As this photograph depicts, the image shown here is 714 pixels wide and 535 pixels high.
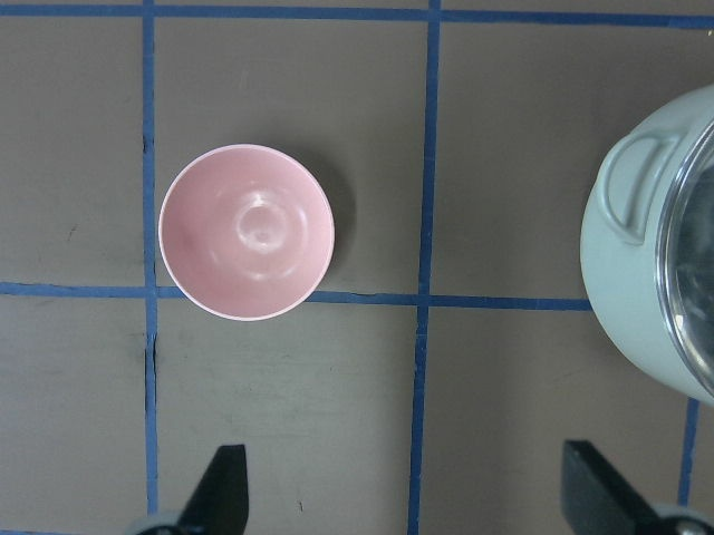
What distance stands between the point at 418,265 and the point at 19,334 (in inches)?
14.31

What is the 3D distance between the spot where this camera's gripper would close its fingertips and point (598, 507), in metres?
0.059

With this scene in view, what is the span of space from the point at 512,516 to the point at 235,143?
41.2cm

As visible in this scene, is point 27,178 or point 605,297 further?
point 27,178

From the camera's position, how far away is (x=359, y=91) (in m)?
0.433

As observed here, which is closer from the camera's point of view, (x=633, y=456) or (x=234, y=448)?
(x=234, y=448)

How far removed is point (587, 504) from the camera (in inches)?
5.07

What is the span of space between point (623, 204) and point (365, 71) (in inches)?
8.96

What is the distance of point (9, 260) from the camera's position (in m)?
0.457

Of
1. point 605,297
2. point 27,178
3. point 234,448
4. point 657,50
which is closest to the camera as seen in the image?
point 234,448

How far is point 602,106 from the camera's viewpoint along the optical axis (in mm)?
427

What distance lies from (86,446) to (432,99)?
0.437 metres

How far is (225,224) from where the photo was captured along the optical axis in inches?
17.12

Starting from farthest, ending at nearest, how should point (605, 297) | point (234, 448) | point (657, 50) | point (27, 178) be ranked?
point (27, 178) > point (657, 50) > point (605, 297) > point (234, 448)

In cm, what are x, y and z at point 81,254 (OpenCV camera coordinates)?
(-24.7, -1.0, 45.4)

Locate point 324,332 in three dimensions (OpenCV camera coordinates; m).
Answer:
(-0.033, 0.058, 0.454)

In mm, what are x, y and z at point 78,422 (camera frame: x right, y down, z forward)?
(-258, 143, 470)

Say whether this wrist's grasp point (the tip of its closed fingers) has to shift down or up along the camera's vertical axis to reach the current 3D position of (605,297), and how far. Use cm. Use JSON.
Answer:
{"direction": "up", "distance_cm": 3.6}

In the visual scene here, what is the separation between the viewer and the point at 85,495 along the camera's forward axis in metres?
0.476

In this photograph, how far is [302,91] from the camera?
17.09 inches

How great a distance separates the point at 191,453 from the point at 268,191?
248 mm

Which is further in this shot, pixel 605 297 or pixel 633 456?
pixel 633 456

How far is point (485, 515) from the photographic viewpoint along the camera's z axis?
465 mm

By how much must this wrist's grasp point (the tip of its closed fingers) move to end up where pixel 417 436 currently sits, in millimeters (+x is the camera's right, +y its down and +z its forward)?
(38, 93, 300)

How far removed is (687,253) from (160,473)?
48.5 cm

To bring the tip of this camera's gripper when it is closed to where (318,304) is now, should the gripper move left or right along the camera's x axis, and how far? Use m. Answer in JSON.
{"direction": "left", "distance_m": 0.050}

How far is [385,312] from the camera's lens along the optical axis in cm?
45.0
